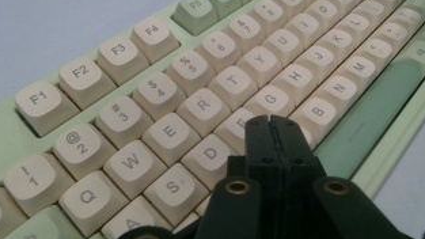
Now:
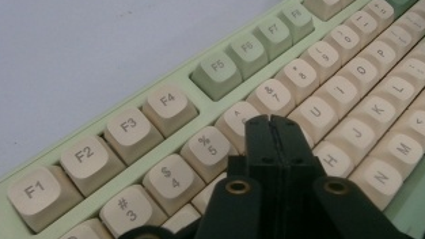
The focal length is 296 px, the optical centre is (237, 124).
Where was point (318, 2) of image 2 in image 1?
out of view
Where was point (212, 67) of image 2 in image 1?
[190, 5]
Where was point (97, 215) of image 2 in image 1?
[93, 122]
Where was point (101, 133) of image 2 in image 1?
[94, 59]
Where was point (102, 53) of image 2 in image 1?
[91, 13]
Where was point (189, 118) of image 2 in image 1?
[172, 49]
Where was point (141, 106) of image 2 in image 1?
[129, 35]
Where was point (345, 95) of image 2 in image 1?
[309, 28]
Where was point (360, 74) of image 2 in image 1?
[322, 11]
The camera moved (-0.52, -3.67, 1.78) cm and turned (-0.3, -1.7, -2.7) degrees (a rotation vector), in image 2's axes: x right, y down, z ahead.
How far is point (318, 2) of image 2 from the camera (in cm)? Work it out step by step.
Same point in image 1: out of view, so can't triangulate
Depth ≈ 16.7 cm
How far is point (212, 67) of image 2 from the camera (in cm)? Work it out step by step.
Same point in image 1: (190, 5)
Lens distortion: small
Without the rotation = (190, 5) rotated by (0.3, 1.7, 2.7) degrees = (205, 2)
Shift in y = 2 − 67 = -65 px
Pixels from centre = 2 − 124 = -122 px
Depth = (focal length × move down − pixels from centre × move ahead) / shift = (296 × (-3.67) − (-122) × 1.78) / (-65) = (-1086.32 − (-217.16)) / (-65) = -869.16 / (-65) = 13.4 cm
